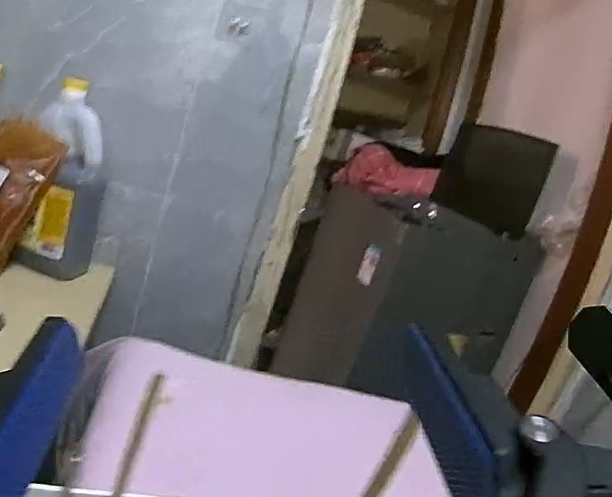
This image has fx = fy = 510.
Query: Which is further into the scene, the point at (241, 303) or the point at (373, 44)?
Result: point at (373, 44)
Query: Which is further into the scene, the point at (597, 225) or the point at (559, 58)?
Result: point at (559, 58)
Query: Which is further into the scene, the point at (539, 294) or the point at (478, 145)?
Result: point at (478, 145)
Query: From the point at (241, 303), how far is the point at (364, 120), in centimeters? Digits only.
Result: 142
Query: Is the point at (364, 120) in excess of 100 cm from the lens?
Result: Yep
